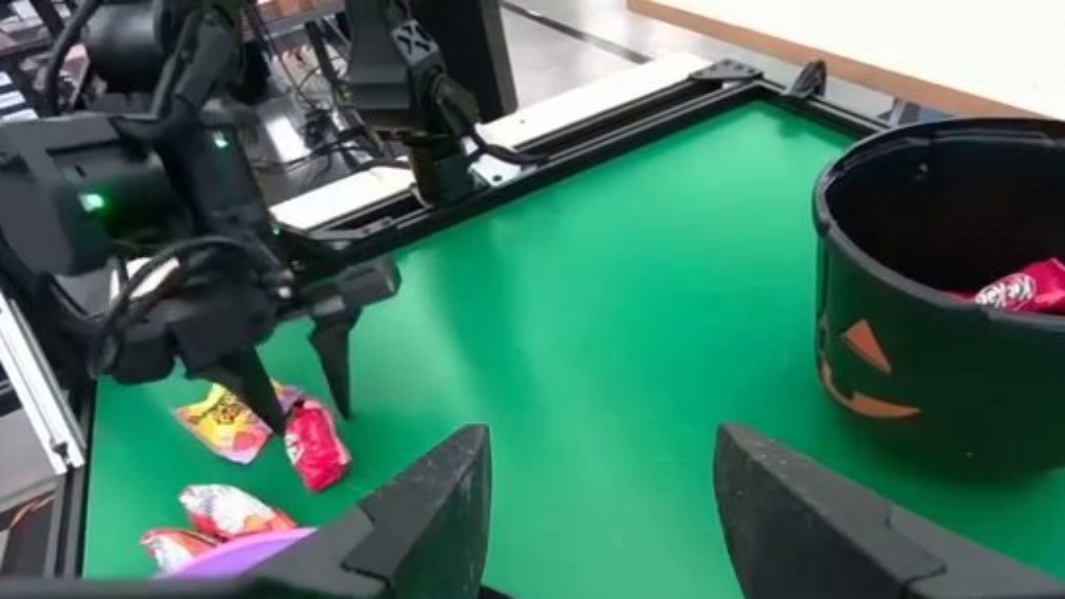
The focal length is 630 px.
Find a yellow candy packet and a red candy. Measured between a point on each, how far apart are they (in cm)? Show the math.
Yellow candy packet: pixel (221, 420), depth ≈ 46.2 cm
Red candy: pixel (320, 457), depth ≈ 41.1 cm
Gap in the image plane ≈ 9.3 cm
Depth gap = 46.2 − 41.1 = 5.1 cm
Straight-line distance = √(gap in the image plane² + depth gap²) = √(9.3² + 5.1²) = 10.6 cm
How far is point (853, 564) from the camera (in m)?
0.066
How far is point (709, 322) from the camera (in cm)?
46.2
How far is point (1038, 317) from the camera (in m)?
0.238
